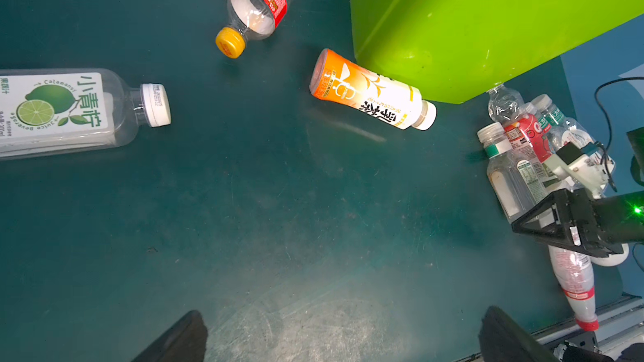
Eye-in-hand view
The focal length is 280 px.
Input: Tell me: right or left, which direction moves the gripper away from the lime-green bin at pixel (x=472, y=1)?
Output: left
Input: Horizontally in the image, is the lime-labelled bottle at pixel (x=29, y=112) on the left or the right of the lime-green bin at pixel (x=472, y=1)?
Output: left
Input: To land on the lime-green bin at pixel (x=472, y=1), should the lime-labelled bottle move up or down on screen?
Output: up
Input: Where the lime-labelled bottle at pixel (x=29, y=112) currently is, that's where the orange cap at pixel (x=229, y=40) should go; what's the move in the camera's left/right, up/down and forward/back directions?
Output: 136 mm to the left, 86 mm down and 78 mm back
